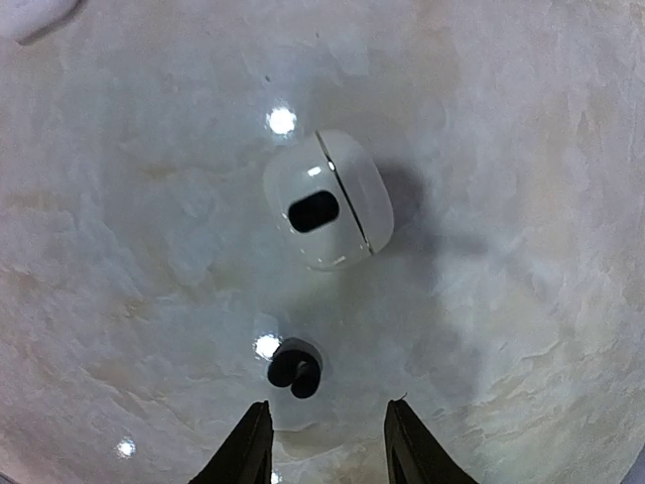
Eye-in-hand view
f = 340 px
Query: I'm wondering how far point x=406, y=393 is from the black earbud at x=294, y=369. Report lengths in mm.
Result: 63 mm
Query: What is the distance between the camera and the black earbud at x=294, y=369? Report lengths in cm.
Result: 15.8 cm
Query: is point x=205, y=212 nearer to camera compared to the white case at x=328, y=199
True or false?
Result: false
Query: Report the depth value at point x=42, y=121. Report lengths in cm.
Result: 13.9 cm
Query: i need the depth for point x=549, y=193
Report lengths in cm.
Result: 14.6 cm
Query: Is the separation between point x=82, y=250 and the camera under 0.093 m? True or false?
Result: false
